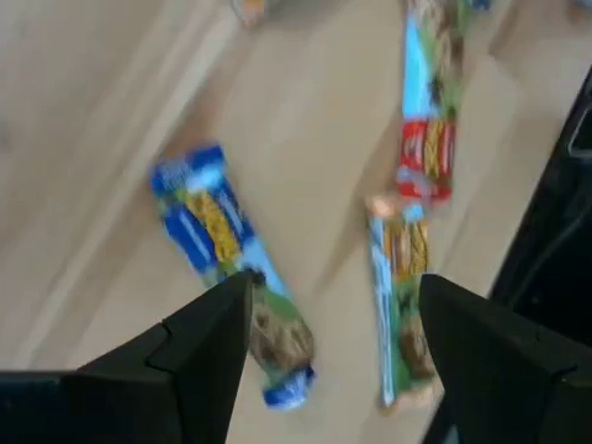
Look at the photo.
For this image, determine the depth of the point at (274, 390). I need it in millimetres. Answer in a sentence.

In camera coordinates, the point at (274, 390) has a depth of 190 mm.

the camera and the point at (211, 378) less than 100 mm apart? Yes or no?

Yes

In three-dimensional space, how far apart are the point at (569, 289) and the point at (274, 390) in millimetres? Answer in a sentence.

The real-world distance between the point at (569, 289) and the point at (274, 390) is approximately 235 mm.

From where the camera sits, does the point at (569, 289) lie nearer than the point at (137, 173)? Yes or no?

No

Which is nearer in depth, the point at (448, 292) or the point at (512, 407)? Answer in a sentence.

Between the point at (448, 292) and the point at (512, 407), the one closer to the camera is the point at (512, 407).

